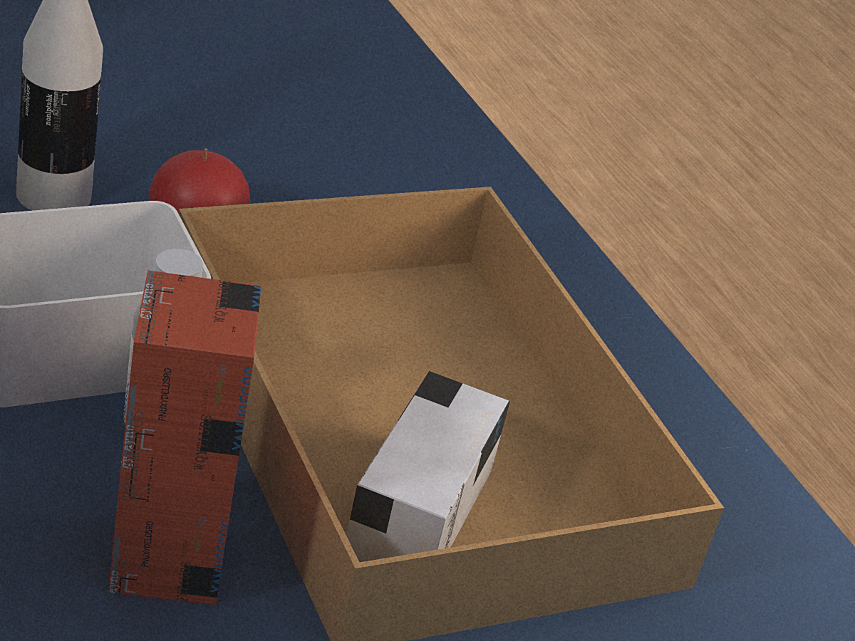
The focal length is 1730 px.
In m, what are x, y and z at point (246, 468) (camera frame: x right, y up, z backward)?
(-0.125, -0.102, -1.189)

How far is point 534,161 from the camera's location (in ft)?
9.28

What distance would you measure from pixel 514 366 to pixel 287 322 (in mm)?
177

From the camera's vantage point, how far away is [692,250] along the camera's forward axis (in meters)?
2.70

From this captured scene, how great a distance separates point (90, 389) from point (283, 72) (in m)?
0.52

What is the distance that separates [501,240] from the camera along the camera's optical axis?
1.38 m

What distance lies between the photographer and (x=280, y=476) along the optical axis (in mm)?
1136

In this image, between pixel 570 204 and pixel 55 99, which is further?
pixel 570 204

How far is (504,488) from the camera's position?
1.22 m

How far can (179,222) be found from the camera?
49.52 inches

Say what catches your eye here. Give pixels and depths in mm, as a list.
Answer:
- box [182, 435]: 999 mm

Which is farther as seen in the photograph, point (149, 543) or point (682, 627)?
point (682, 627)

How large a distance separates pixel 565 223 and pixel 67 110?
1.459 ft

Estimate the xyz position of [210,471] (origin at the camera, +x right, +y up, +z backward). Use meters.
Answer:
(-0.127, -0.089, -1.016)

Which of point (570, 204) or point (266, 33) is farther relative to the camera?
point (570, 204)

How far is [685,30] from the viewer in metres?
3.33

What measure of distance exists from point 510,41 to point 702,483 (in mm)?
2102

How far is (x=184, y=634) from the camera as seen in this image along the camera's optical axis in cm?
105.9
